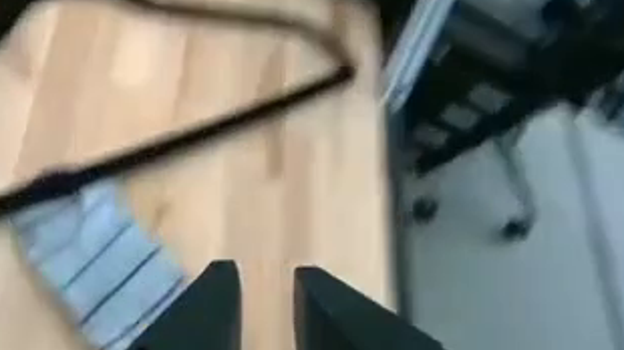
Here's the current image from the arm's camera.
- Find the distance between the spot at <282, 61> and the camera.
a: 0.53 meters
b: 1.16 meters
c: 0.24 meters
- a
- Which is farther from the spot the photo was taken from, the spot at <101, 214> or the spot at <204, 77>?
a: the spot at <204, 77>
b: the spot at <101, 214>
- a
- Along the viewing direction, how far away is the spot at <510, 264>?
a: 1.18 meters
b: 2.13 meters
- b
- Let me know whether the spot at <453, 226> is farther from the camera than 1 meter.
a: No
b: Yes
- b
- Can you tell how far the spot at <562, 252> is from the camera?
a: 2.32 meters
b: 4.64 meters
- a
- Distance, the spot at <204, 77> to the spot at <455, 184>?
a: 3.30 meters
b: 1.74 meters
- b
